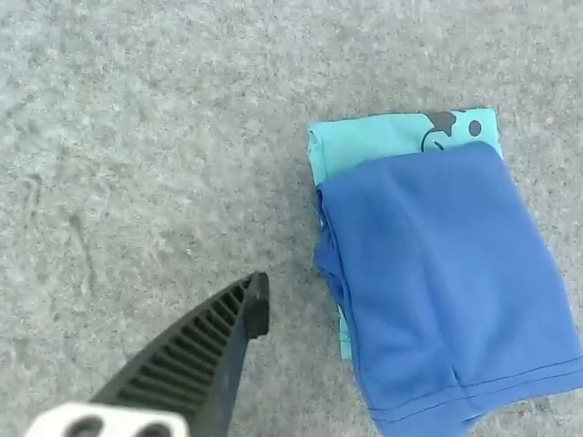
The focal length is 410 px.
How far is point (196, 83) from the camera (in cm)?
27.8
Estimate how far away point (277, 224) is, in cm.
27.9
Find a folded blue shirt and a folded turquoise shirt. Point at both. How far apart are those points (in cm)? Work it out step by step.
Folded blue shirt: at (437, 282), depth ≈ 23.8 cm
Folded turquoise shirt: at (383, 137), depth ≈ 27.5 cm
Gap across the image ≈ 9.5 cm
Depth gap = 27.5 − 23.8 = 3.7 cm
Straight-line distance = √(gap across the image² + depth gap²) = √(9.5² + 3.7²) = 10.2 cm
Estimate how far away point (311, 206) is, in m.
0.286
